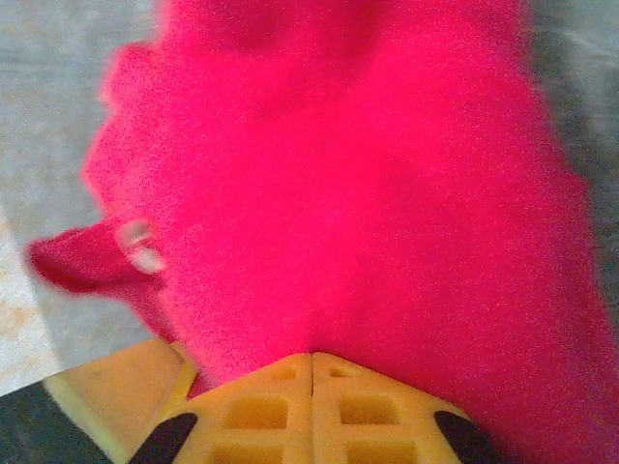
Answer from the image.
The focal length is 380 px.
[request] Depth check: which is nearer the camera, the surface at x=550, y=91 or the surface at x=379, y=417?
[reply] The surface at x=379, y=417.
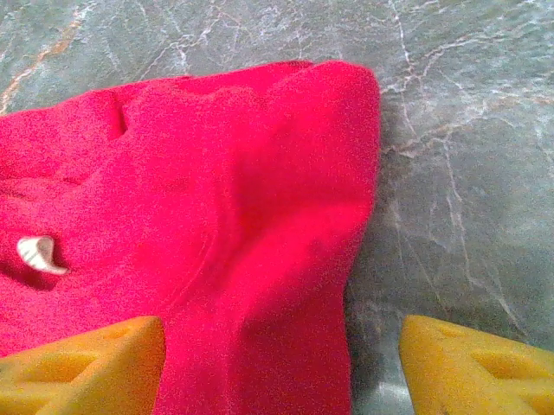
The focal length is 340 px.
[request] Depth check: which is nearer the camera, the surface at x=279, y=91 or the surface at x=125, y=392?
[reply] The surface at x=125, y=392.
